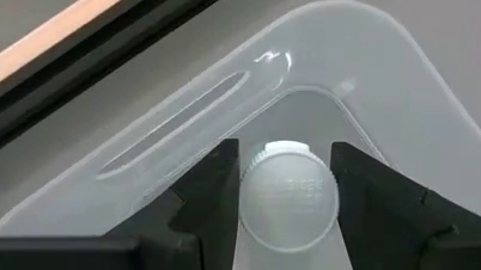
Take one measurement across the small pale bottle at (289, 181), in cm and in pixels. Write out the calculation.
Real size ≈ 2.8 cm
Edge pixels: (289, 141), (289, 251)
Apparent size = 251 - 141 = 110 px
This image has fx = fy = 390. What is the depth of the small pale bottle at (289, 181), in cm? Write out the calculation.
Distance = focal length · real size / apparent size = 390 · 2.8 / 110 = 9.9 cm
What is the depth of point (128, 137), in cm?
18.5
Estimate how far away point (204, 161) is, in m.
0.091
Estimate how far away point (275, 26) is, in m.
0.189
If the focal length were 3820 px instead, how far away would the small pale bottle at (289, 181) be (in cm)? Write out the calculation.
Distance = focal length · real size / apparent size = 3820 · 2.8 / 110 = 97.2 cm
